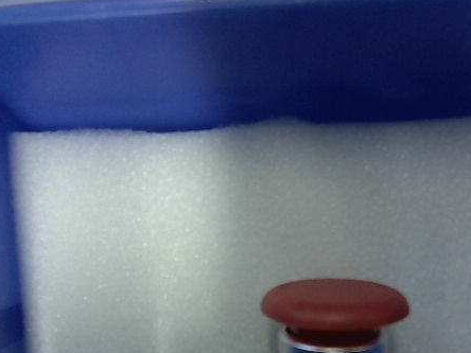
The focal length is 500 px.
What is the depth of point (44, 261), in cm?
17.9
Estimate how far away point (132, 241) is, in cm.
17.7
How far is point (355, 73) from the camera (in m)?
0.153
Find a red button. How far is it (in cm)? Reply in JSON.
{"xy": [318, 307], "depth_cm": 15.2}
